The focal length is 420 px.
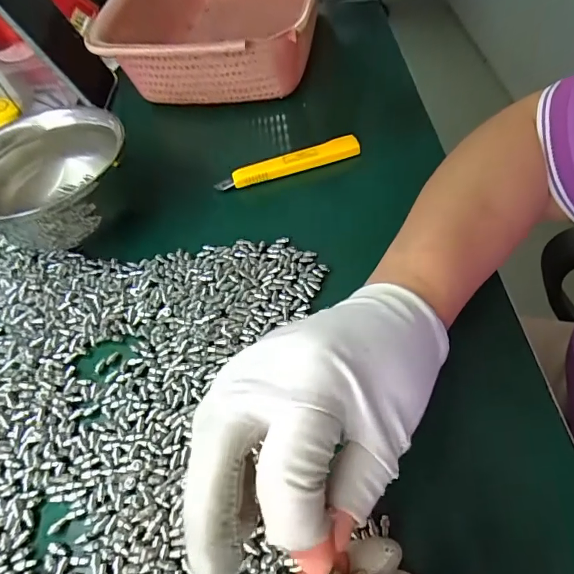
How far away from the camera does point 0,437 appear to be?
274 mm

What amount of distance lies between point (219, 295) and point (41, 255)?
16.0 centimetres

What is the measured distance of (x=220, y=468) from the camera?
146mm

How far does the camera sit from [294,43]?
1.334 ft

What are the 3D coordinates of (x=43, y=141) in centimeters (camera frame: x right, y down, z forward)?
(-18.9, -11.3, 37.4)

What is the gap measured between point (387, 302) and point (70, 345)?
0.227 meters

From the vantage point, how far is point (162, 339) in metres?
0.297

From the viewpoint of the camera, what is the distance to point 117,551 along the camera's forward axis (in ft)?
0.725

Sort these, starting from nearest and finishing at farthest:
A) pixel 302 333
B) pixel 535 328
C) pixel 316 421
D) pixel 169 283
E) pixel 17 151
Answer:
pixel 316 421 → pixel 302 333 → pixel 169 283 → pixel 17 151 → pixel 535 328

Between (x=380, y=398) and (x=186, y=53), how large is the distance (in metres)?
0.377

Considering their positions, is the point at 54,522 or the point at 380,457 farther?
the point at 54,522

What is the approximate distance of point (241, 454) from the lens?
0.149m

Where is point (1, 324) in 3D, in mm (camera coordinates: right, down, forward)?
(-202, 29, 334)

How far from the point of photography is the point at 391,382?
0.536 ft

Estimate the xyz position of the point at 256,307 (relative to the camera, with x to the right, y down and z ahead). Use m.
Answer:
(-0.019, 0.015, 0.298)

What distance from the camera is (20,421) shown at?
10.95 inches

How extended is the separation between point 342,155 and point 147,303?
0.678ft

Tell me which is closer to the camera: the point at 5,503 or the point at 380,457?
the point at 380,457

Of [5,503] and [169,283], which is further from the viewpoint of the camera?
[169,283]

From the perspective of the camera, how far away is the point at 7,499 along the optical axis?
25.2 cm

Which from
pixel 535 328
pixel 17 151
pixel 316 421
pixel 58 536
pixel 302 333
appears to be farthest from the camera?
pixel 535 328

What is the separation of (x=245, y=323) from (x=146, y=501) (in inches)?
4.66

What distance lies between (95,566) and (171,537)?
0.128ft
